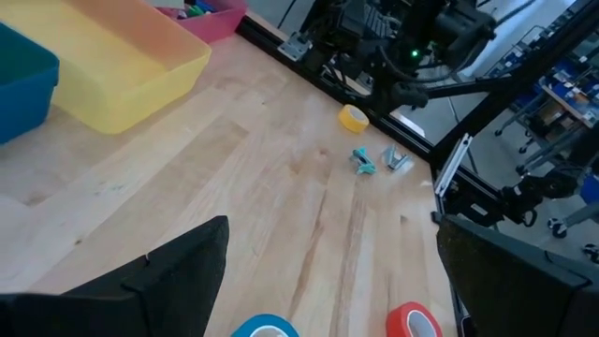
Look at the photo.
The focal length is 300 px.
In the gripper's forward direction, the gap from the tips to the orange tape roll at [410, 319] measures 0.171 m.
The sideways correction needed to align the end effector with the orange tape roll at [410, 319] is 0.114 m right.
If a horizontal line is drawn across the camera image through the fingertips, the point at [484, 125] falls above it.
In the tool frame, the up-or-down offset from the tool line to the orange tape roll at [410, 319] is 0.222 m down.
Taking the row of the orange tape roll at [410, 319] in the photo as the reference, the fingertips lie above it.
